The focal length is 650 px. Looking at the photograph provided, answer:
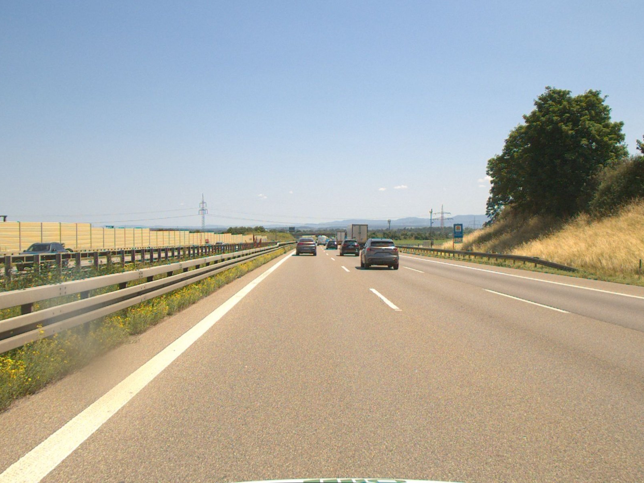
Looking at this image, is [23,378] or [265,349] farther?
[265,349]

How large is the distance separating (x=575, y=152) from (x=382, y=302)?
139 ft

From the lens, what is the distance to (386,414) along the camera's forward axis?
5.73 meters

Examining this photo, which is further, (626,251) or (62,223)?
(62,223)

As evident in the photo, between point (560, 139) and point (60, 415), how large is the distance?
185 ft

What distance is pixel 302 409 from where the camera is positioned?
5801 millimetres

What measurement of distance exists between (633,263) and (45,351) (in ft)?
102

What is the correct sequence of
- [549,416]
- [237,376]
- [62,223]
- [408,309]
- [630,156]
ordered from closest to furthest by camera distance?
[549,416]
[237,376]
[408,309]
[630,156]
[62,223]

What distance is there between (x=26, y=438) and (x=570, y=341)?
7.84m

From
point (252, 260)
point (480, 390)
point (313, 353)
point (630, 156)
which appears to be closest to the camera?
point (480, 390)

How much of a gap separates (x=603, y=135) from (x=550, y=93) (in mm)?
6233

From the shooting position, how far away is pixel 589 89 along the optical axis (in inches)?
2163

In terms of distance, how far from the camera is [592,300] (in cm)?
1686

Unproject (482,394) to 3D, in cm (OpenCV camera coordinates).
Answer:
(161, 146, 653)

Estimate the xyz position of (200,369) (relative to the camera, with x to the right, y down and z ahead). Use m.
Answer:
(-1.40, 1.41, 7.49)

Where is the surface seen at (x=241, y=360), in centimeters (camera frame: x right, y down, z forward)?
(-102, 142, 819)

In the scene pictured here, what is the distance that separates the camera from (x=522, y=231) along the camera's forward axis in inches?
2376

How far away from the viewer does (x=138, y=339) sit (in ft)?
31.4

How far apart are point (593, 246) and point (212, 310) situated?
1122 inches

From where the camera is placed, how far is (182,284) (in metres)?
15.2

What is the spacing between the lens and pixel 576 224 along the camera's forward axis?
5080cm

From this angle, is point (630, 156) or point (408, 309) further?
point (630, 156)

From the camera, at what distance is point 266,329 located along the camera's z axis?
1099cm
